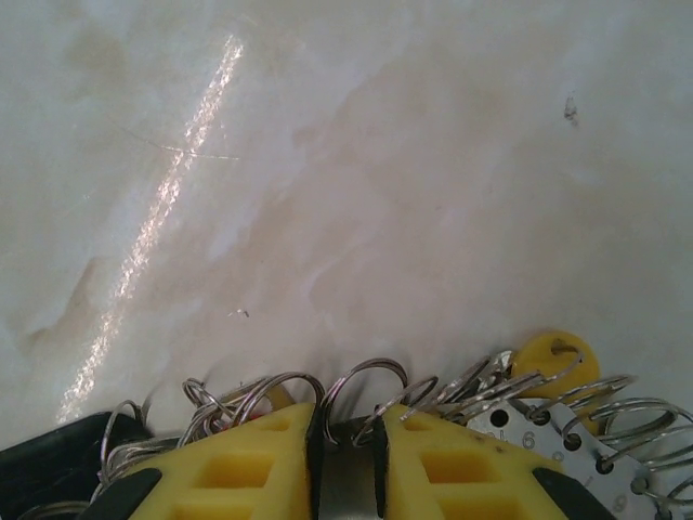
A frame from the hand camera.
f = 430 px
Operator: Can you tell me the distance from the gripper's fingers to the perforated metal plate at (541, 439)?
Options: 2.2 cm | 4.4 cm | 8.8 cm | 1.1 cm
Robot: 4.4 cm
